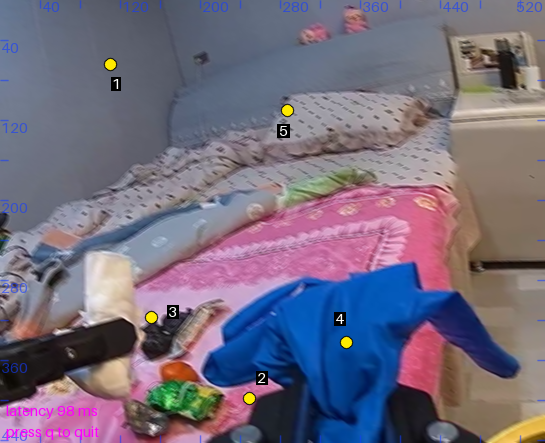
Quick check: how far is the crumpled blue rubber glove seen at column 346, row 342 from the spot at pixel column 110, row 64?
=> Around 2794 millimeters, point to point.
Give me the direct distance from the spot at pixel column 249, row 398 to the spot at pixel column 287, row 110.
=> Approximately 1784 millimeters.
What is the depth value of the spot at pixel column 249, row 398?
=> The spot at pixel column 249, row 398 sits about 394 millimeters away.
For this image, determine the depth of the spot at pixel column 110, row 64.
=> The camera is 2348 millimeters from the spot at pixel column 110, row 64.
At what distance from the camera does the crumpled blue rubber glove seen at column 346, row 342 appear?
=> It's about 96 millimeters away.
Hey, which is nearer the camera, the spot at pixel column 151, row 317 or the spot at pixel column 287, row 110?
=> The spot at pixel column 151, row 317 sits closer.
